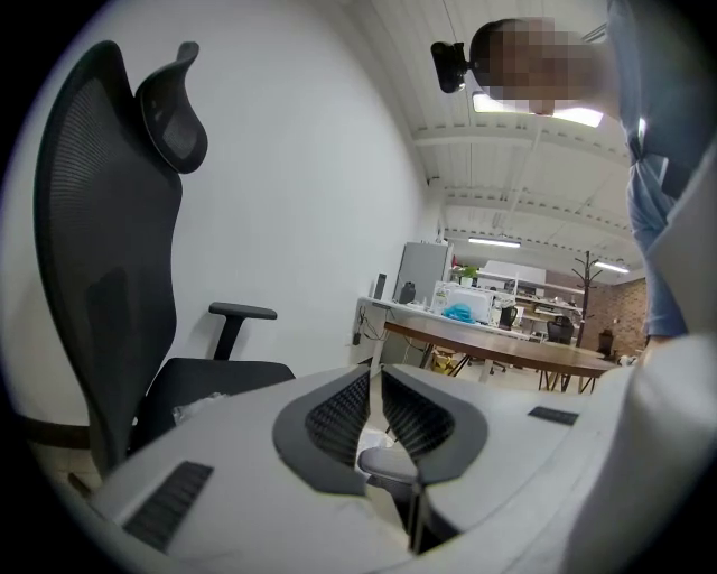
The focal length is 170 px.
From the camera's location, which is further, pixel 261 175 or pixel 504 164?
pixel 504 164

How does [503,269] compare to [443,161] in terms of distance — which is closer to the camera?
[443,161]

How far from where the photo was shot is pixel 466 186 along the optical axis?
2.271m

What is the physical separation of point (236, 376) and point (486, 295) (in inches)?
56.02

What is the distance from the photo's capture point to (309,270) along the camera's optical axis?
842 mm

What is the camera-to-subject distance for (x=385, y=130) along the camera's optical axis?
113.6 cm

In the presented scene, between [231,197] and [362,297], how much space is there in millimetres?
1007

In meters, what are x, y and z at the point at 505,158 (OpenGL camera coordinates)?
(1.691, 1.522, -1.463)

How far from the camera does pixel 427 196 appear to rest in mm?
2316

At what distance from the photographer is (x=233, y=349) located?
21.63 inches

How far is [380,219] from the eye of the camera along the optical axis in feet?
4.351

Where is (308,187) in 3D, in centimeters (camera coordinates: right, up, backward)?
(-29.1, 44.9, -72.6)

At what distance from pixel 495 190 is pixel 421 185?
4.095 ft

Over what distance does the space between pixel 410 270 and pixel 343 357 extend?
1111mm

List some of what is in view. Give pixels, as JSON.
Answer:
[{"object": "bag", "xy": [192, 405]}]

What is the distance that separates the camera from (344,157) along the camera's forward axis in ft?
2.834

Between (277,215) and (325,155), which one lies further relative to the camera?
(325,155)

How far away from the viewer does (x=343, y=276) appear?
3.538ft
